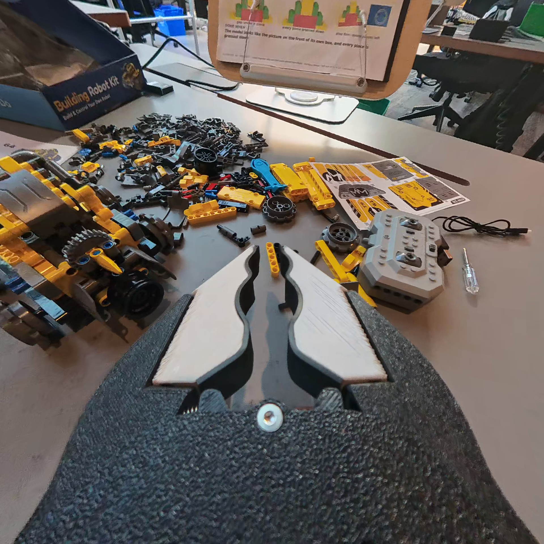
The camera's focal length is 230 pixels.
From the lens, the short yellow beam at (x=272, y=259) is about 9in away.
The estimated depth of the grey table at (x=453, y=340) from the camera is 7in.
The distance of the grey control block at (x=403, y=259) from the short yellow beam at (x=272, y=259) is about 5in.
The sticker sheet at (x=391, y=185) and the grey table at (x=453, y=340) sit about 9in from each other.
Checking the small screwdriver at (x=470, y=275) against the grey control block at (x=403, y=259), the farther from the camera turns out to be the small screwdriver.
Comparing how far the spot at (x=43, y=421) and the sticker sheet at (x=391, y=185) are from the camera, the farther is the sticker sheet at (x=391, y=185).
Of the spot at (x=463, y=121) and the spot at (x=289, y=35), the more distant from the viewpoint is the spot at (x=463, y=121).
The camera sees the spot at (x=13, y=319) at a depth of 6in.
